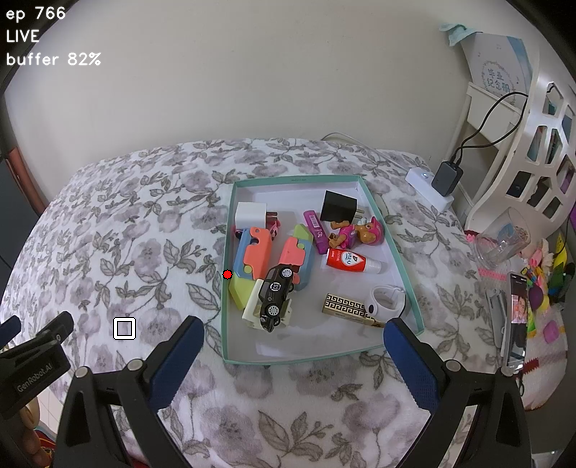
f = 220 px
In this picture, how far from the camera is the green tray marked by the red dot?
27.1 centimeters
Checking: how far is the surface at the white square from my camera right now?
23.6 centimeters
